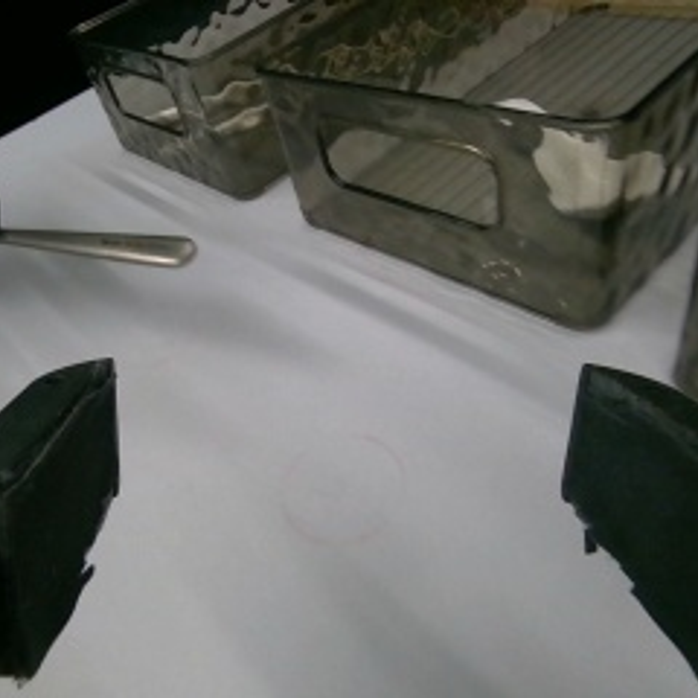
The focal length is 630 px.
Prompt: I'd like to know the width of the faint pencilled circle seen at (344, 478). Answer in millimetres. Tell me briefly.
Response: About 37 millimeters, judging by the image.

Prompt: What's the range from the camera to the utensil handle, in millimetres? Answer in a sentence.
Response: It's about 216 millimeters away.

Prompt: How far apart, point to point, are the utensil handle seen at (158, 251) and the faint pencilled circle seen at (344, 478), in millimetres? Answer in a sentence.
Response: It comes to 98 millimeters.

